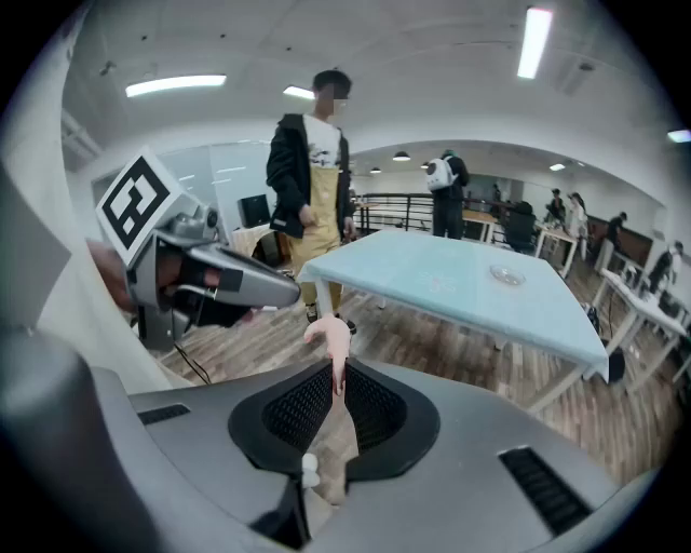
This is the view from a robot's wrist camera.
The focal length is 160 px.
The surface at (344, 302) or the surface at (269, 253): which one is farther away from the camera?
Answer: The surface at (269, 253)
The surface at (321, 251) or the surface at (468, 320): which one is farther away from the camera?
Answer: The surface at (321, 251)
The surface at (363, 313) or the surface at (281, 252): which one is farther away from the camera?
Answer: The surface at (281, 252)
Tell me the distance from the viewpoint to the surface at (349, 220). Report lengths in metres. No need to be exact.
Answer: 1.0 m
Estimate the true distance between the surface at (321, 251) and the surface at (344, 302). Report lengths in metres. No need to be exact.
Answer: 0.8 m
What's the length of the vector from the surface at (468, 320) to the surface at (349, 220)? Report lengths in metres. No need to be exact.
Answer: 0.9 m
